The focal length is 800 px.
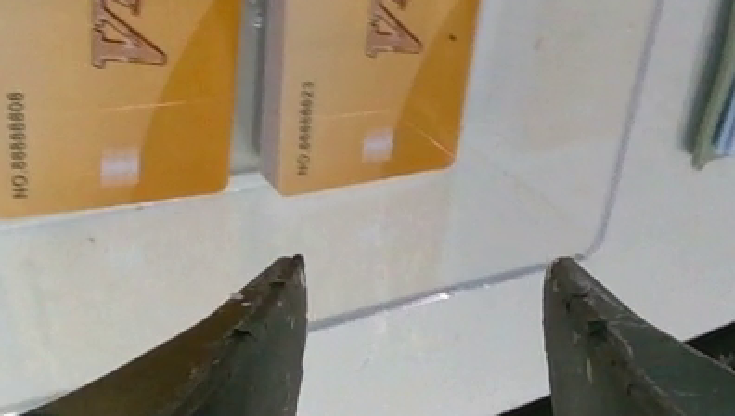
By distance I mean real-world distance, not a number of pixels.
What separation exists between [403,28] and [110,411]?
0.444ft

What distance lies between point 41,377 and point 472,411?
0.546ft

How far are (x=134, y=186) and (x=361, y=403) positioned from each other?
0.412 ft

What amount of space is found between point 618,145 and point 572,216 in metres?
0.031

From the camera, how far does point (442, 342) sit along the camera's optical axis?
0.941ft

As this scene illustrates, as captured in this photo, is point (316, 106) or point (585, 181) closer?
point (316, 106)

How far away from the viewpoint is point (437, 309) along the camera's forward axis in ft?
0.907

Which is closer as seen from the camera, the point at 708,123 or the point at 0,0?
the point at 0,0

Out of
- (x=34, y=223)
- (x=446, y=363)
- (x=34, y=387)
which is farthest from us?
(x=446, y=363)

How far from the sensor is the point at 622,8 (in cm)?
25.1

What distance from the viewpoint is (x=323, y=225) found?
0.766 ft

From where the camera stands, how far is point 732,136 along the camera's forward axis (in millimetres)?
301

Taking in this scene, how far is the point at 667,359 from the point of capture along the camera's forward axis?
3.63 inches

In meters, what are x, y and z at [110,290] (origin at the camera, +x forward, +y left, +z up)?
(0.210, 0.065, -0.021)

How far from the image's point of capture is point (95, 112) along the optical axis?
0.179 m

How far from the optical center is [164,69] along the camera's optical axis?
0.593 feet

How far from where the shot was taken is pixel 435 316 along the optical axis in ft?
0.909

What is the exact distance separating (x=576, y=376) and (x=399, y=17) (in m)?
0.109

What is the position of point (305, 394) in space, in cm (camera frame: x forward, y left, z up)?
(26.5, 1.9, -6.0)

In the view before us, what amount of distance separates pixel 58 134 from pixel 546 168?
0.518 feet

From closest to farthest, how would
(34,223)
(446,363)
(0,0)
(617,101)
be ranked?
1. (0,0)
2. (34,223)
3. (617,101)
4. (446,363)

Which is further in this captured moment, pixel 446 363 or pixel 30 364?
pixel 446 363

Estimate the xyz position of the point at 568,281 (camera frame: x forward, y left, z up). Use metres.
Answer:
(0.128, -0.033, -0.012)
